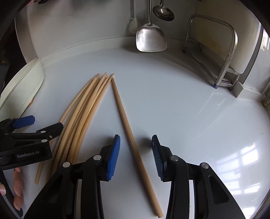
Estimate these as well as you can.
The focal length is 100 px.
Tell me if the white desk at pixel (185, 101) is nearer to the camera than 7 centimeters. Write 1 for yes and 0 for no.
0
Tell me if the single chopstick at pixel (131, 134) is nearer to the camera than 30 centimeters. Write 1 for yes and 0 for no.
1
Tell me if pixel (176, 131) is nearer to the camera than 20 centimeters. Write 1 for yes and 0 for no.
1
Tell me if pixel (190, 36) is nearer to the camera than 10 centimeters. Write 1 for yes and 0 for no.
0
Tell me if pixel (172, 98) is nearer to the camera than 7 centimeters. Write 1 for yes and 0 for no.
0
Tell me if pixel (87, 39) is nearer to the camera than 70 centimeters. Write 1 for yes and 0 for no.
1
